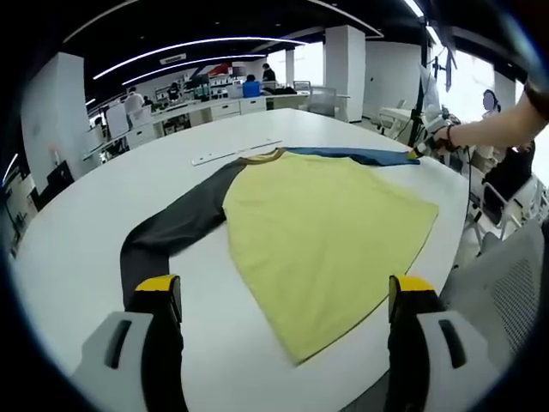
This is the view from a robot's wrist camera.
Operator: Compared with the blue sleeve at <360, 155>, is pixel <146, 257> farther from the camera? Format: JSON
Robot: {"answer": false}
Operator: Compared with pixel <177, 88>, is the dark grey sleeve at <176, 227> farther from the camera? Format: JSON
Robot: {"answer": false}
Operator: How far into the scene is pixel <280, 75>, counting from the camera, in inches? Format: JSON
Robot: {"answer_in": 222.4}
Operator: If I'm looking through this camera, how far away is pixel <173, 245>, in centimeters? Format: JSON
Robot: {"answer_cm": 23.0}
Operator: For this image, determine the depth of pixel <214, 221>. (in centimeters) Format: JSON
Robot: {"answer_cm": 27.2}
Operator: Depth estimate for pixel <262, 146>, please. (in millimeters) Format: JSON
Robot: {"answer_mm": 538}
